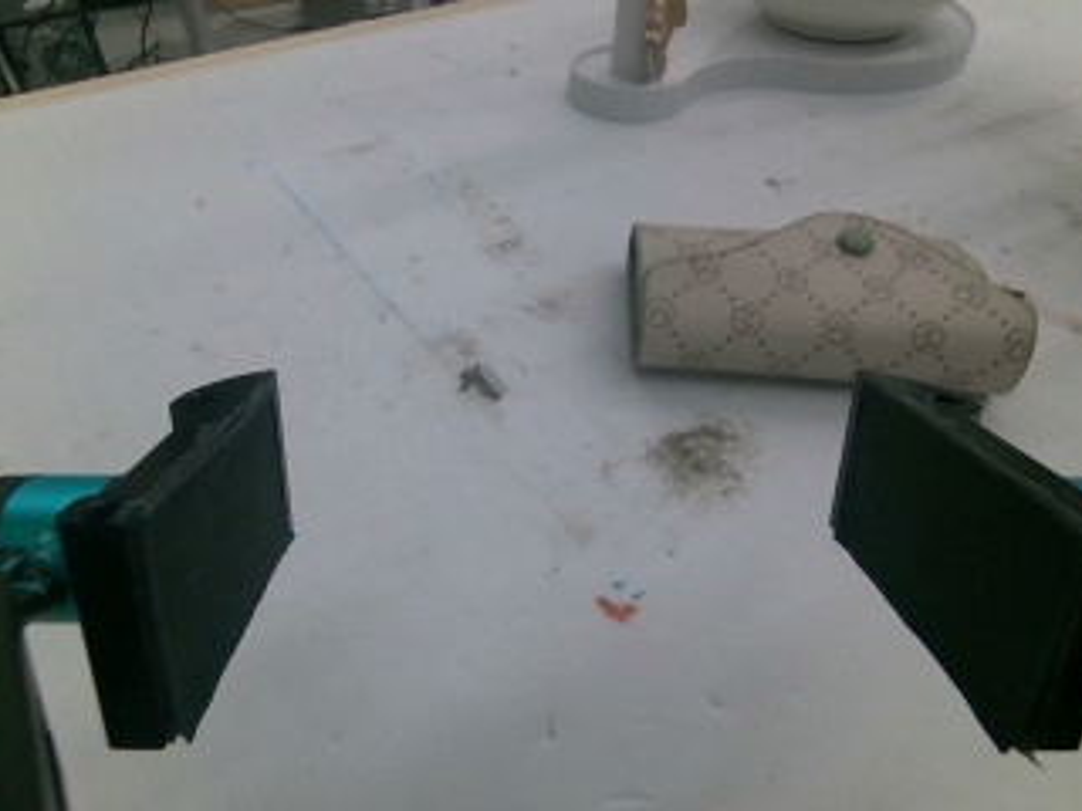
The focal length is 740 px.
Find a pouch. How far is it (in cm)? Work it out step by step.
Location: (826, 305)
Edge pixels: (630, 279), (1034, 315)
Apparent size = √((1034 - 630)² + (315 - 279)²) = 406 px
Real size ≈ 11.0 cm
Depth = focal length · real size / apparent size = 740 · 11.0 / 406 = 20.0 cm
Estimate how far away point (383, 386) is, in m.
0.22
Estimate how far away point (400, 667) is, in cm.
15.8
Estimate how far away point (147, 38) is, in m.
1.72
